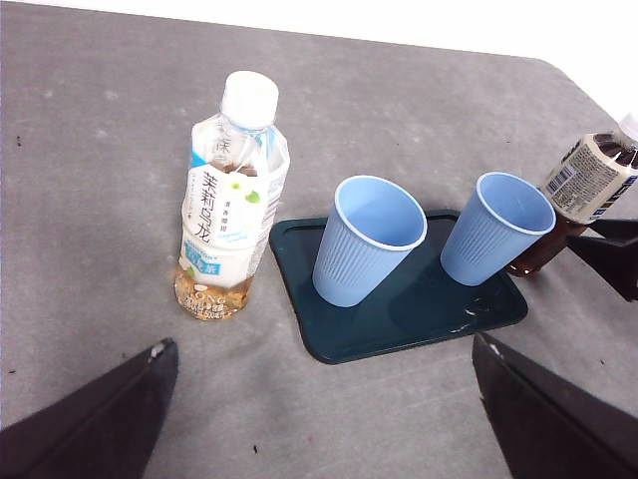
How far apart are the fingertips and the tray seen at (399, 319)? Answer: about 33.0 cm
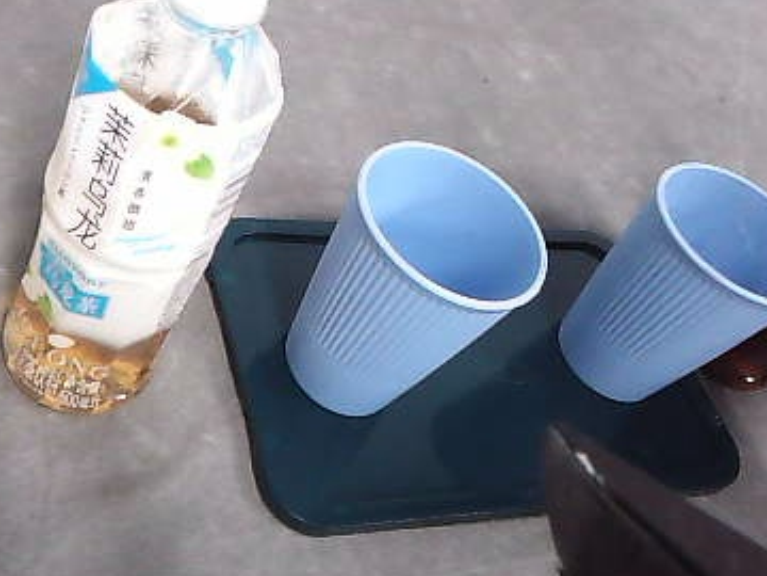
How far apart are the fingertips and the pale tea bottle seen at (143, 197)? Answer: about 17.8 cm
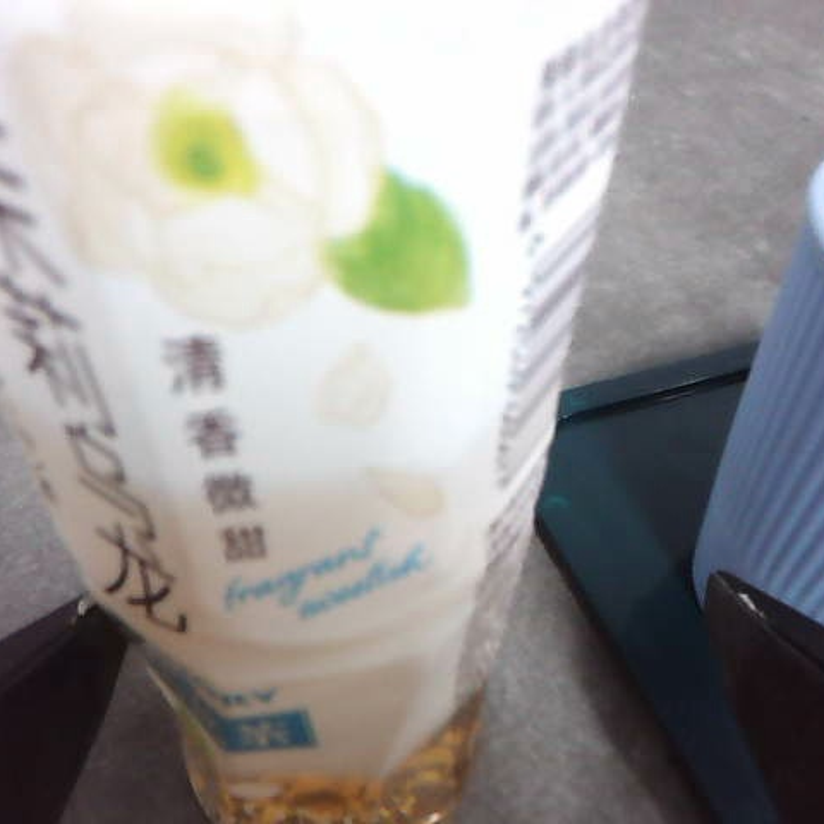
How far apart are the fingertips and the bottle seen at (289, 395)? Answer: about 7.1 cm
